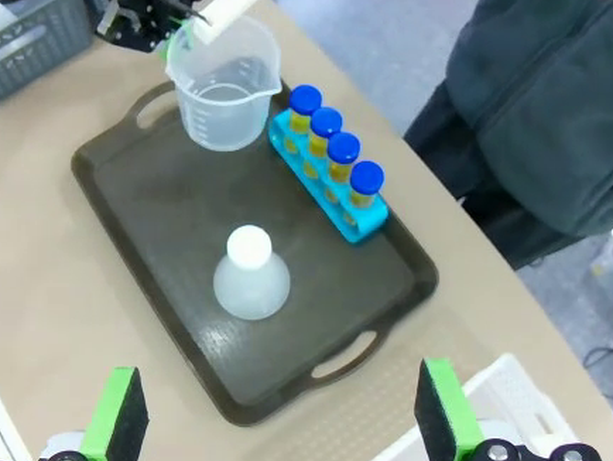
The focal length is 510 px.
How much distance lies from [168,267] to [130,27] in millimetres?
291

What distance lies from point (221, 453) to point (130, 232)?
0.273 metres

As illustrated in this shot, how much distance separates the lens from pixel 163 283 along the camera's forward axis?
56.3 centimetres

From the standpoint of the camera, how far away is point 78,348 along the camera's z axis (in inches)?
20.97

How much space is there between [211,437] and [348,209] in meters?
0.286

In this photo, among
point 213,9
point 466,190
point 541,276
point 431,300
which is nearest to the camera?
point 213,9

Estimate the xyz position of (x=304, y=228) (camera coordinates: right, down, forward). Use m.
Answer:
(-0.002, -0.002, 0.598)

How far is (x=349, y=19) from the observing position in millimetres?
1886

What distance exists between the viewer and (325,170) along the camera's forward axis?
1.847ft

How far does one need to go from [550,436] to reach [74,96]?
732mm

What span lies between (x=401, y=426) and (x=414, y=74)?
1542 millimetres

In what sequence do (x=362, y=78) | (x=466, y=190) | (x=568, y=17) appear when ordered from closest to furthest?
1. (x=568, y=17)
2. (x=466, y=190)
3. (x=362, y=78)

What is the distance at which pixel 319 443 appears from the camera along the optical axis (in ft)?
1.710

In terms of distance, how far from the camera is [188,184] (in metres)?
0.606

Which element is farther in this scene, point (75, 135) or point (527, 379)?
point (75, 135)

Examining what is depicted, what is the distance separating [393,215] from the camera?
57.8cm

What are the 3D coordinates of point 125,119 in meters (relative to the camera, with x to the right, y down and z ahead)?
(-0.225, -0.139, 0.604)

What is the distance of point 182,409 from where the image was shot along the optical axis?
521 mm

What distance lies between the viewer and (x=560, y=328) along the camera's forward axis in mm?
1505

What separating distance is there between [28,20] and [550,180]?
686 millimetres

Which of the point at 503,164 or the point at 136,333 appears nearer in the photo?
the point at 136,333

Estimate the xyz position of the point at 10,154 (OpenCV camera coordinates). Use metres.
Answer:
(-0.397, -0.102, 0.607)

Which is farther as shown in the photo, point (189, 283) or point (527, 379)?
point (189, 283)
